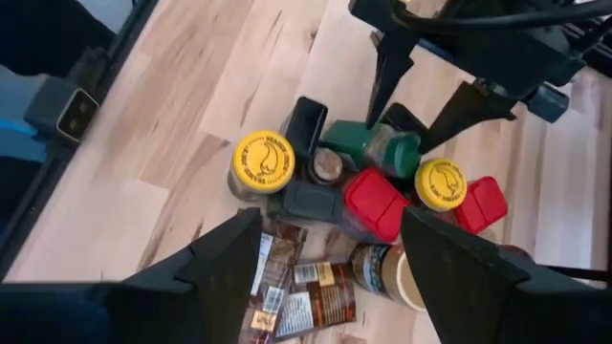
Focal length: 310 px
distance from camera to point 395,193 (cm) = 30.0
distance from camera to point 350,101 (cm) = 39.9
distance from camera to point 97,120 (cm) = 31.2
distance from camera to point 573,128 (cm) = 50.1
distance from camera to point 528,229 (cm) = 44.2
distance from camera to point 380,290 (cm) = 28.6
